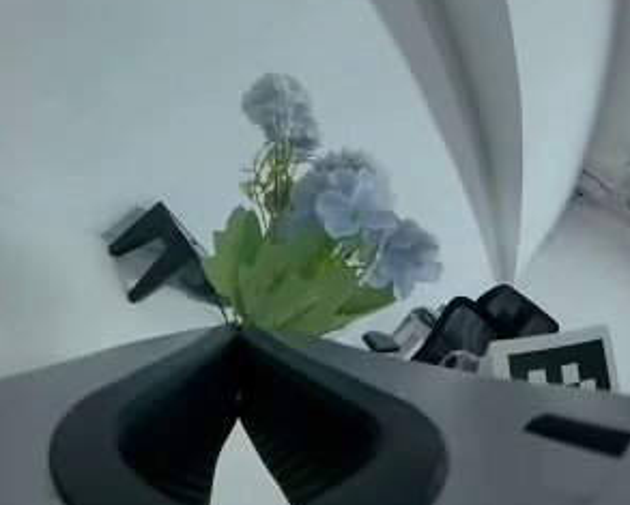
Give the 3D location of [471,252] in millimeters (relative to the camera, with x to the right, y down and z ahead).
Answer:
(947, 26, 1983)

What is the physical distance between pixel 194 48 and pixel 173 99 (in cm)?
7.5

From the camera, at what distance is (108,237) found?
1.396 ft

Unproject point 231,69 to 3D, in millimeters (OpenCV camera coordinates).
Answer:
(-108, -248, 384)

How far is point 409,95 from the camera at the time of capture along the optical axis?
2.234 feet

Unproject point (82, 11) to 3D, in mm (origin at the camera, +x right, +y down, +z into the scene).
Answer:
(-240, -249, 222)

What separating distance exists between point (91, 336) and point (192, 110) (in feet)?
1.017

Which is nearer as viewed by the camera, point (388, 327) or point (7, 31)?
point (7, 31)

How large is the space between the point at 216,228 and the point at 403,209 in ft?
2.047

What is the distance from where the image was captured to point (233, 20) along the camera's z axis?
339mm

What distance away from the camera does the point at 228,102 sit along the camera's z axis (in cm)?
41.4

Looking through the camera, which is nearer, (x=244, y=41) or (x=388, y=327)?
(x=244, y=41)

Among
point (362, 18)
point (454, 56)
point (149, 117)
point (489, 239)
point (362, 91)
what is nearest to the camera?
point (149, 117)

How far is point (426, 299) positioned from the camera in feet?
6.287

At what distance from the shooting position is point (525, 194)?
1370mm

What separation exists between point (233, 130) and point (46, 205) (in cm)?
29.2

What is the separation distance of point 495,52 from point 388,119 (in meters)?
0.296

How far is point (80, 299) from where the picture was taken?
0.310m

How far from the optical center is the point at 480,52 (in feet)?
2.146

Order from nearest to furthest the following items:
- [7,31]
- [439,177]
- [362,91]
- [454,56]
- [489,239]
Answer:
[7,31], [362,91], [454,56], [439,177], [489,239]

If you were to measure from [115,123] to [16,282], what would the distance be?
0.733 feet

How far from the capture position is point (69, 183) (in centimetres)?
33.8

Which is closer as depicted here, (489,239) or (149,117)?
(149,117)
